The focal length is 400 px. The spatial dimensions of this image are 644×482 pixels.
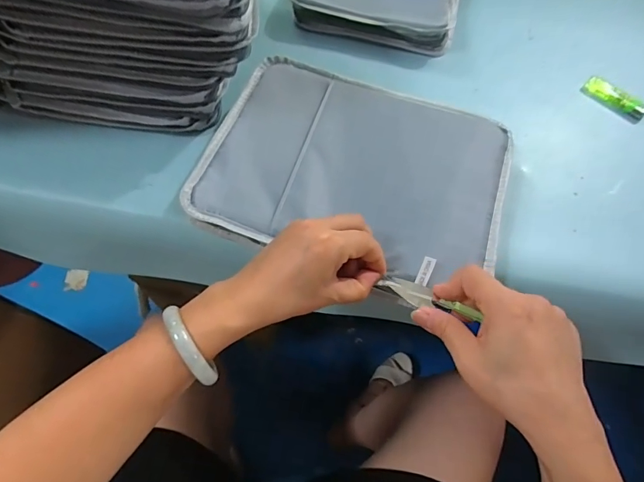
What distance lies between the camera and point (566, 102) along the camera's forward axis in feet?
1.599

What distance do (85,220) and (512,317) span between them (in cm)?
48.3

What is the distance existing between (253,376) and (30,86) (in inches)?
27.64

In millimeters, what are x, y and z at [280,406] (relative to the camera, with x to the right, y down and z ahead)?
(-93, 375, 904)

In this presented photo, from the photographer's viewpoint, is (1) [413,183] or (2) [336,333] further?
(2) [336,333]

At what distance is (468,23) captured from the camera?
0.553 m

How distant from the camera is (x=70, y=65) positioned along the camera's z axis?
38.5cm

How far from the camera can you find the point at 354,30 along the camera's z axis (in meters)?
0.519

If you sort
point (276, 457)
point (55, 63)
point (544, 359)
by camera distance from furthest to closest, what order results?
point (276, 457) → point (55, 63) → point (544, 359)

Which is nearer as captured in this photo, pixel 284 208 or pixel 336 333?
pixel 284 208

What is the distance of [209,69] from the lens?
39.0cm

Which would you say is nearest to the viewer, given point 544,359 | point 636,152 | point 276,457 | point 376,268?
point 544,359

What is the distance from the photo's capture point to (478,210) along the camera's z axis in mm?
379

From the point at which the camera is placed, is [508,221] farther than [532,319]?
Yes

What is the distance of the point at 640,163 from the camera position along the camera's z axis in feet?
1.479

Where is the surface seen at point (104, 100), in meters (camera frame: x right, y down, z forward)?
(-0.228, -0.149, 0.420)

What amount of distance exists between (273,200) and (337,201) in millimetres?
59

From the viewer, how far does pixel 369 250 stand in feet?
1.054

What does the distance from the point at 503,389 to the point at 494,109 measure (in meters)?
0.356

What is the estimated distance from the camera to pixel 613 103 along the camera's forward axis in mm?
486

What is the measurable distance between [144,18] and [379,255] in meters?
0.283

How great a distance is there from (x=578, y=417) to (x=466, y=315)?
0.099 metres

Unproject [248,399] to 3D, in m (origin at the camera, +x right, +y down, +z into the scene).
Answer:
(-0.165, 0.355, 0.894)
